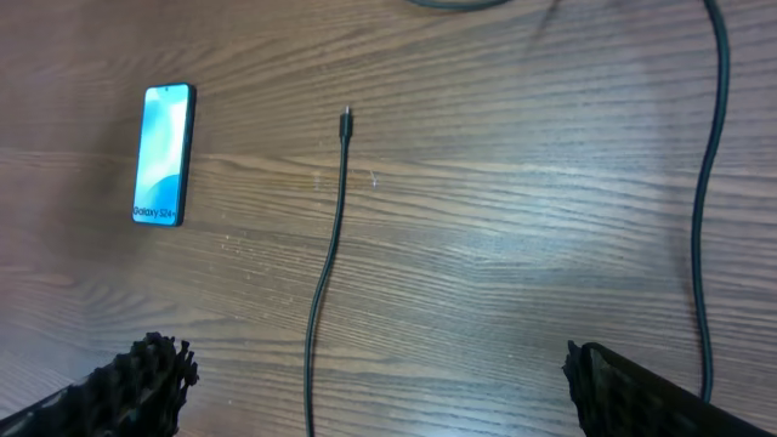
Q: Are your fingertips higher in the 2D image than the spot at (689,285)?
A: No.
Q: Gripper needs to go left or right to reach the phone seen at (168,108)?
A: Left.
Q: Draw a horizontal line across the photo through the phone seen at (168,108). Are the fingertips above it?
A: No.
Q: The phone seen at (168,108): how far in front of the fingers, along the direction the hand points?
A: Approximately 371 millimetres.
